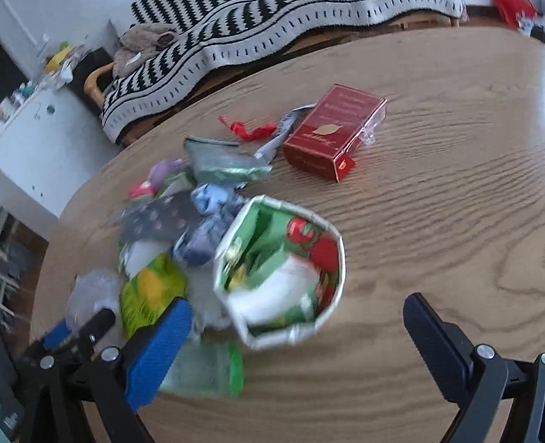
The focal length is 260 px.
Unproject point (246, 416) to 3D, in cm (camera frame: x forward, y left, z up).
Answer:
(14.1, 2.1, -13.2)

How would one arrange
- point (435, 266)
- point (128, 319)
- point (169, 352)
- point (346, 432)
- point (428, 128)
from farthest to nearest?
point (428, 128)
point (128, 319)
point (435, 266)
point (346, 432)
point (169, 352)

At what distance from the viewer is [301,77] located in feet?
1.041

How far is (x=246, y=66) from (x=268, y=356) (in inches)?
38.11

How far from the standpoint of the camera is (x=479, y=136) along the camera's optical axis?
165 mm

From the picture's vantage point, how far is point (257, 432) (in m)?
0.132

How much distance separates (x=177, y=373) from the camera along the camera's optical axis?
160mm

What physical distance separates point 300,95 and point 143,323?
290 mm

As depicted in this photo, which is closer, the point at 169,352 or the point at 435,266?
the point at 169,352

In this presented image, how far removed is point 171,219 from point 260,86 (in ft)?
0.817

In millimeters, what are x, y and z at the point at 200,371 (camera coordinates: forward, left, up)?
(154, 52, -103)

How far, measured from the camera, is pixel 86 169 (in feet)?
4.240

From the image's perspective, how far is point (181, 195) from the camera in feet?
0.699

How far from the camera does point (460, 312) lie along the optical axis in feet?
0.388

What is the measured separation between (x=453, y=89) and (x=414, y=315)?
0.252 metres

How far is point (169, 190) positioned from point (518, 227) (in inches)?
11.56

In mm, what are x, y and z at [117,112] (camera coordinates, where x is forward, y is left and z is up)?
(939, 701, 483)

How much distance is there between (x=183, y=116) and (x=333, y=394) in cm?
45.2

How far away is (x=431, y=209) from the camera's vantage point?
158 mm

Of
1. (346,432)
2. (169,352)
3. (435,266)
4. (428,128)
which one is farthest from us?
(428,128)

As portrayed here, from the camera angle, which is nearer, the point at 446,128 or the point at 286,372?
the point at 286,372

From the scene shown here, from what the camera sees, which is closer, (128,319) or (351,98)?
(128,319)

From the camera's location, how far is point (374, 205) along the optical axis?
0.593 ft
